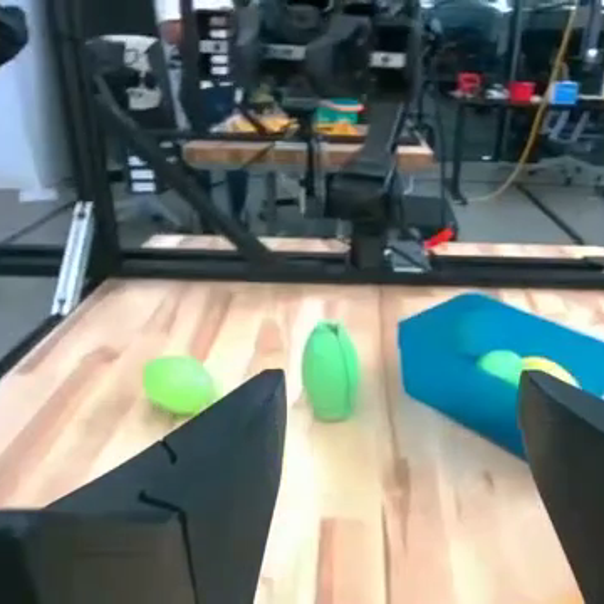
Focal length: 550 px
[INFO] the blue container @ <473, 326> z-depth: 22.8 inches
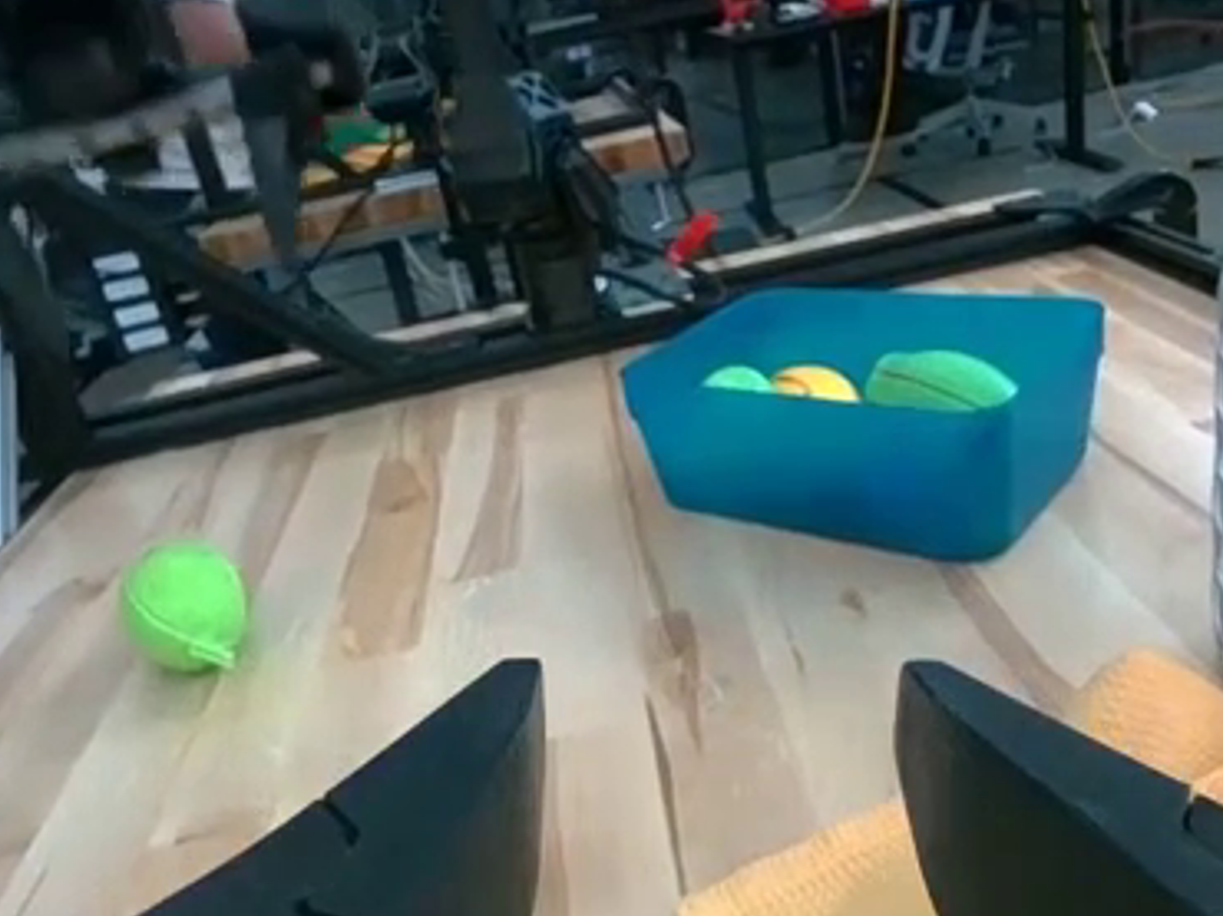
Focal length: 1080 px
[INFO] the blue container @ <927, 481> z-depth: 15.9 inches
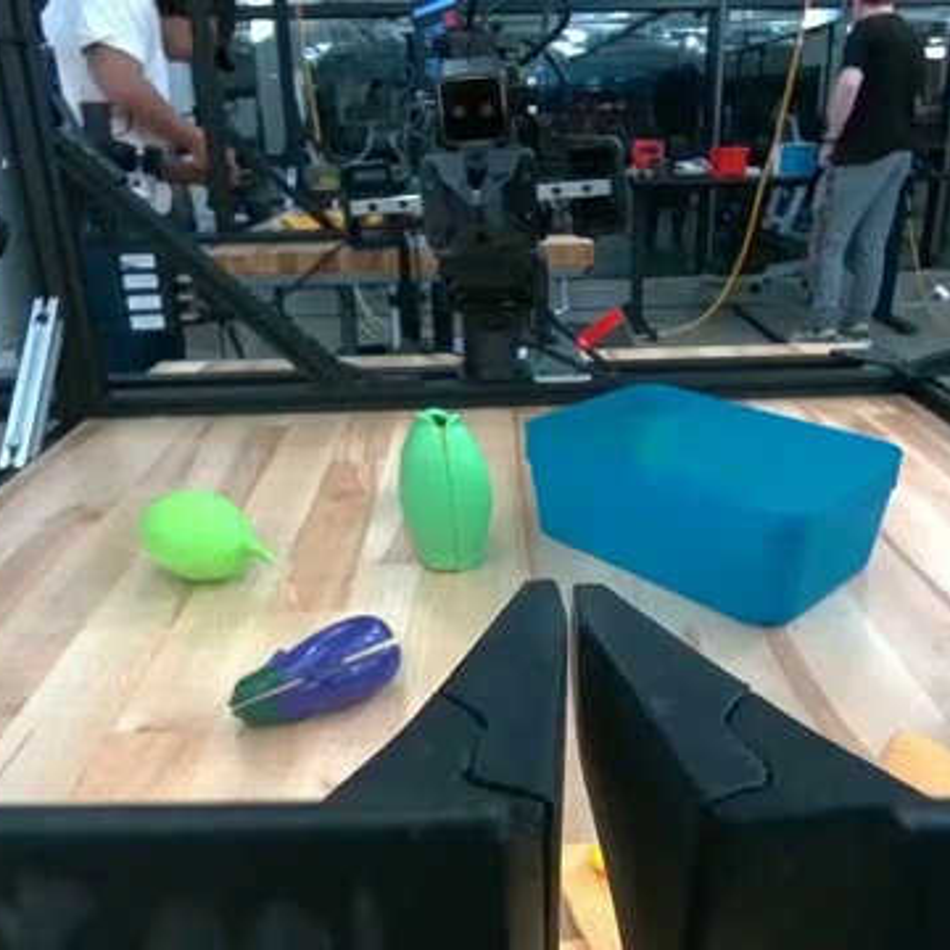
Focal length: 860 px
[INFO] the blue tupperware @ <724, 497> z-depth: 16.5 inches
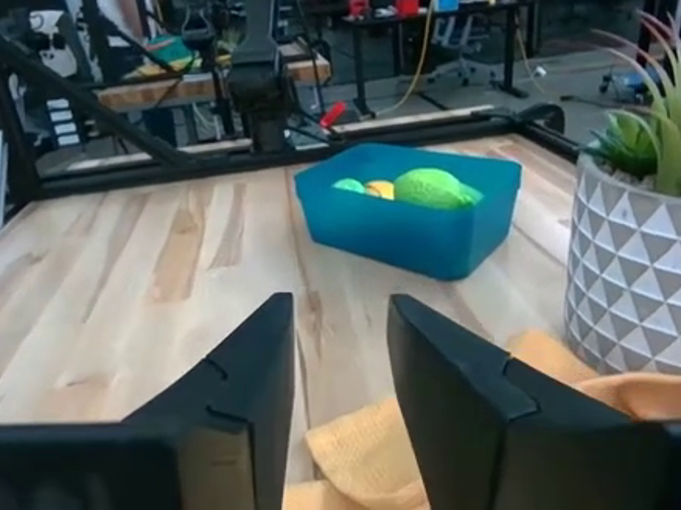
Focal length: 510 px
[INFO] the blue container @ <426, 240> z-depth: 16.3 inches
